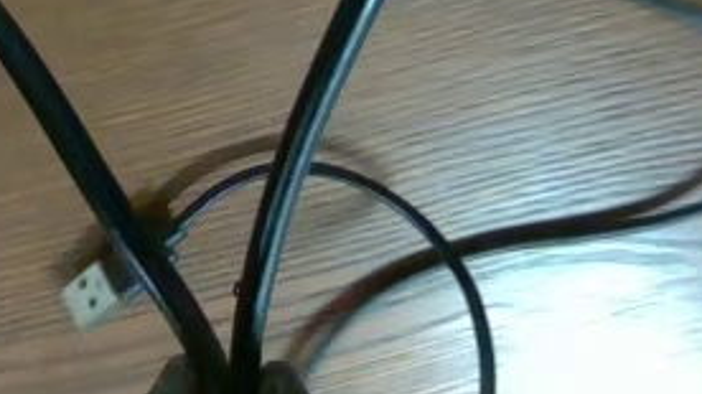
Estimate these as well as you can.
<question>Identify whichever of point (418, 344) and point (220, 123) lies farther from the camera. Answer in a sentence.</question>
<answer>For point (418, 344) versus point (220, 123), the deeper object is point (418, 344).</answer>
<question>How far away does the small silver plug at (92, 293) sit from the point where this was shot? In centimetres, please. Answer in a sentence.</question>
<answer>Seen from the camera, the small silver plug at (92, 293) lies at a depth of 20.8 centimetres.</answer>
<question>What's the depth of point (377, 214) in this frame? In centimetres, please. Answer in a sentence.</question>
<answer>Along the camera's viewing axis, point (377, 214) is 22.0 centimetres out.</answer>
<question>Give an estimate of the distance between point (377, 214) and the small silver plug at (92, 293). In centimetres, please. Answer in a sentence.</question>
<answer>In the real scene, point (377, 214) and the small silver plug at (92, 293) are separated by 7.6 centimetres, point to point.</answer>
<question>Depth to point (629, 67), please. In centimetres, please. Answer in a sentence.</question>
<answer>In camera coordinates, point (629, 67) has a depth of 22.1 centimetres.</answer>
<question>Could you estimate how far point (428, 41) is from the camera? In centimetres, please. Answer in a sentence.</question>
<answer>The estimated depth of point (428, 41) from the camera is 20.7 centimetres.</answer>
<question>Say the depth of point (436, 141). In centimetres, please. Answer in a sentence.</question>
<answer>From where the picture was taken, point (436, 141) is about 21.6 centimetres away.</answer>
